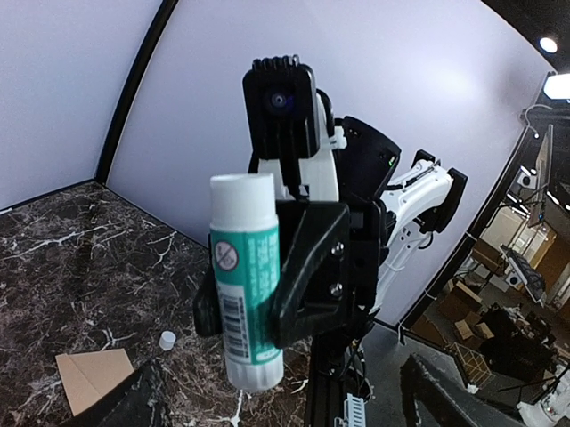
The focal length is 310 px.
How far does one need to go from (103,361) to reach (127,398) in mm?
389

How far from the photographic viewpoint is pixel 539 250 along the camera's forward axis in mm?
3263

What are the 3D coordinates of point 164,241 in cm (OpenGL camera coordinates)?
(-27.1, -6.4, -69.8)

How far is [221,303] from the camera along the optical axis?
10.1cm

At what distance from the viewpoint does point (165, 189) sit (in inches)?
32.50

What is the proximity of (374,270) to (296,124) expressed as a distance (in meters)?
0.089

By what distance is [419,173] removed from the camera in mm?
406

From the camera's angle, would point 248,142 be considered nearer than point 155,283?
No

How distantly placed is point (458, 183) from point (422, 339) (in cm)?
65.4

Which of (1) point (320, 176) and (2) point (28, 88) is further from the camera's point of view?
(2) point (28, 88)

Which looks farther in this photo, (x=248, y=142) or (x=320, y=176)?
(x=248, y=142)

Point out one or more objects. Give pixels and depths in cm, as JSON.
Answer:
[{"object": "glue stick", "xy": [247, 267], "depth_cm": 9.4}]

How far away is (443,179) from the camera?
1.305 ft

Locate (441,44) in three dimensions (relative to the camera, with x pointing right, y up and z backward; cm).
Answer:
(40.2, 42.0, -59.6)

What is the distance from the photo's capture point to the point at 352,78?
0.665 meters

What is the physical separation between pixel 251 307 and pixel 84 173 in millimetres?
859

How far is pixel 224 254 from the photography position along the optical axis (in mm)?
95

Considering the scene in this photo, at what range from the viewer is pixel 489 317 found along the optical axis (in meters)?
2.904
